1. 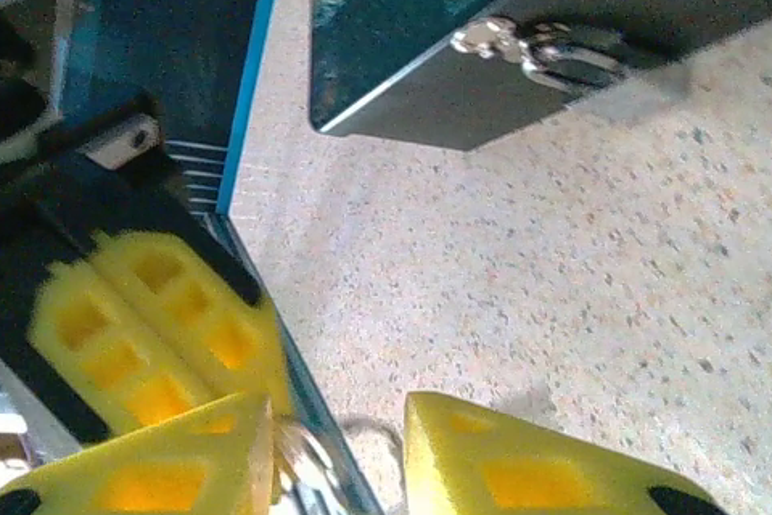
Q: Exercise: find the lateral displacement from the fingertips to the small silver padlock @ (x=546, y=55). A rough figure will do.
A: right by 7 centimeters
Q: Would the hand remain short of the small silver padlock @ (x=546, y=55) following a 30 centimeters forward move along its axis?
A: no
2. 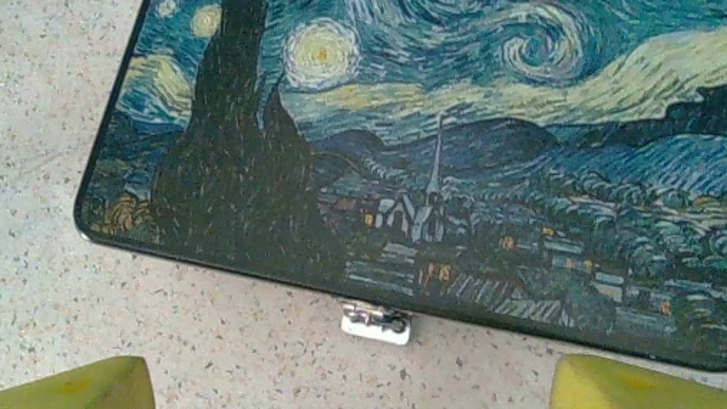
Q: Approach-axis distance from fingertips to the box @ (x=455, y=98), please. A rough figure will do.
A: around 13 centimeters
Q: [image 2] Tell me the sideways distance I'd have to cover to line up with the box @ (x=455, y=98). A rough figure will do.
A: right by 4 centimeters
